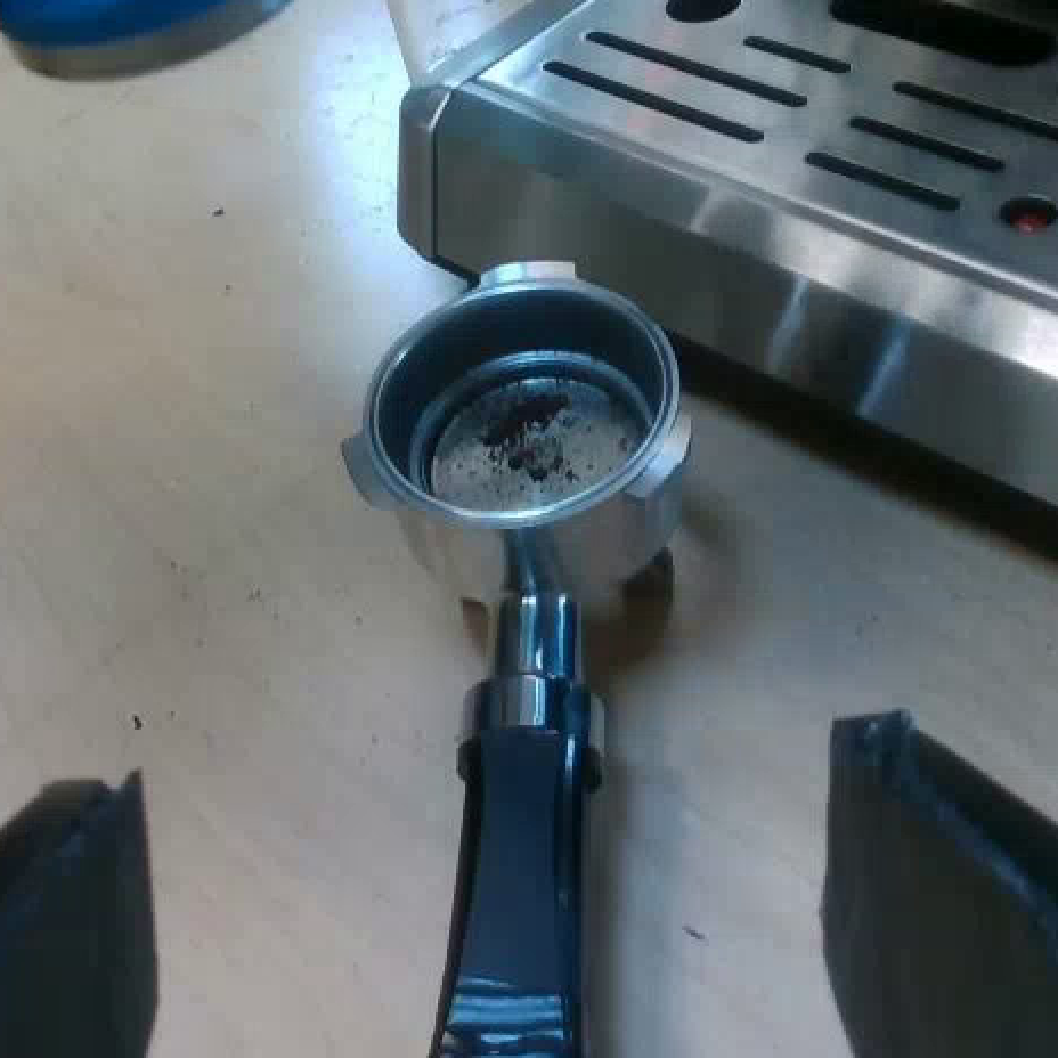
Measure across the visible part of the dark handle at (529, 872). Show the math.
Physical size ≈ 2.0 cm
Edge pixels: (459, 869), (579, 875)
Size in pixels = √((579 - 459)² + (875 - 869)²) = 120 px
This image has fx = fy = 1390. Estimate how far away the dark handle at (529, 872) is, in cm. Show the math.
Distance from the camera = focal length · physical size / size in pixels = 1390 · 2.0 / 120 = 23.2 cm
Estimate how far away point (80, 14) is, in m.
0.183
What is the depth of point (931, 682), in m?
0.277
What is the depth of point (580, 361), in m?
0.281
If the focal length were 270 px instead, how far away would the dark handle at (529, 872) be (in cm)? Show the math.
Distance from the camera = focal length · physical size / size in pixels = 270 · 2.0 / 120 = 4.5 cm
